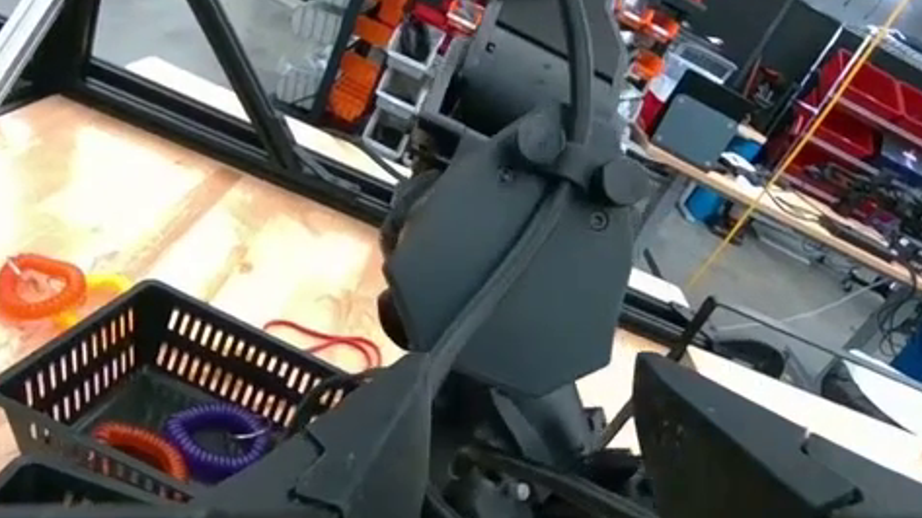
- Where should a text box go to avoid covering the purple coil, right or left?
- Right.
- Sorting detections by x ascending, would the purple coil come after or before an object sitting exactly at the image centre?
- Before.
- Does a leftward nudge carry the black basket at (160, 355) toward the centre or away from the centre of the image?
- Away from the centre.
